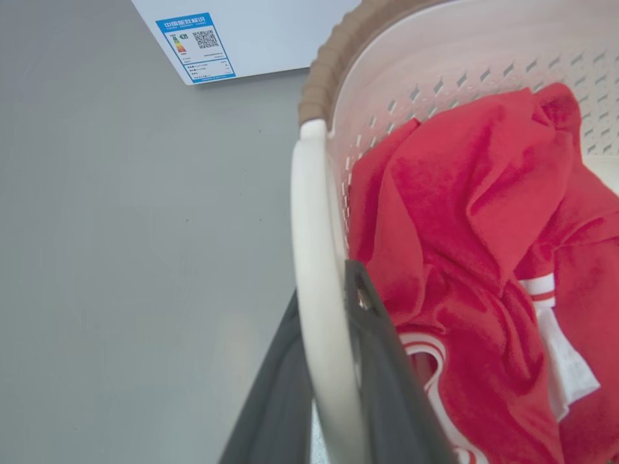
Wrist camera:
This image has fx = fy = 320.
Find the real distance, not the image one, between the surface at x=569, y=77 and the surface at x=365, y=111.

roughly 11.9 cm

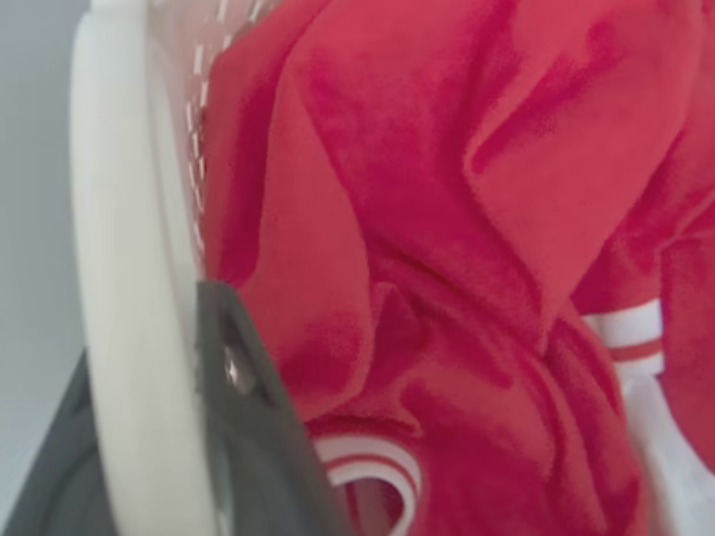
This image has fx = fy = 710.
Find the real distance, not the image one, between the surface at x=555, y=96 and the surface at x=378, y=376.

roughly 6.7 cm

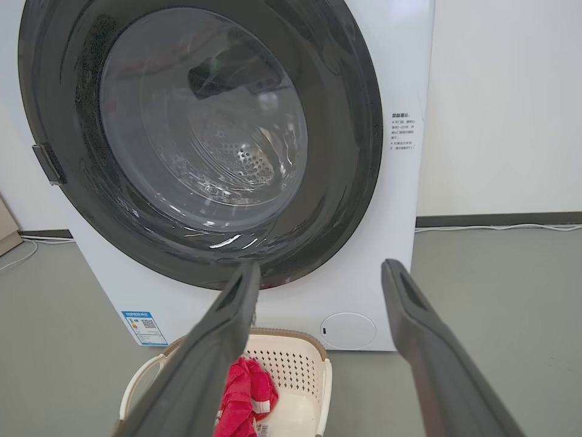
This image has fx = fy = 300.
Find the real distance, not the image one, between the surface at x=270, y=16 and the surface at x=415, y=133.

roughly 21.9 cm

